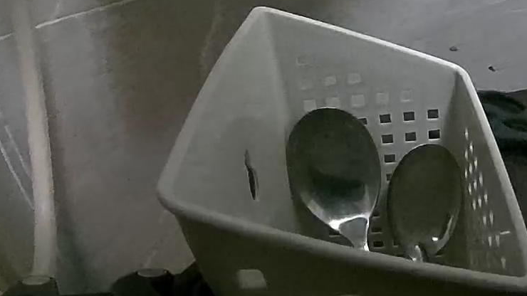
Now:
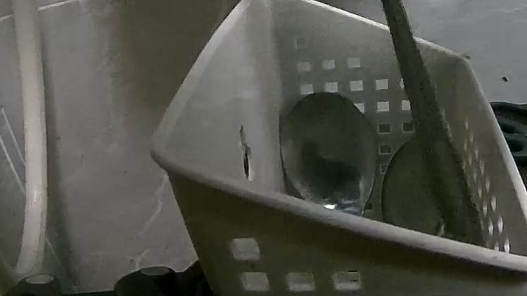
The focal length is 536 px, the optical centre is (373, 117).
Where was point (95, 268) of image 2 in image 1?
[105, 269]
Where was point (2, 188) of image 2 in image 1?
[12, 201]
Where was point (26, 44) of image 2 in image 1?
[28, 61]
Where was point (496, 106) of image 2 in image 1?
[485, 95]
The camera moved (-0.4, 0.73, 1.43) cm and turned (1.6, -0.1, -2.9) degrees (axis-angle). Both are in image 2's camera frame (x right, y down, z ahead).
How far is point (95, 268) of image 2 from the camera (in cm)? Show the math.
In image 1: (105, 269)
Lens distortion: too large to triangulate
Estimated depth ≈ 48.1 cm
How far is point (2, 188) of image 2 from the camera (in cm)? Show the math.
In image 1: (12, 201)
Lens distortion: too large to triangulate
Estimated depth ≈ 39.2 cm
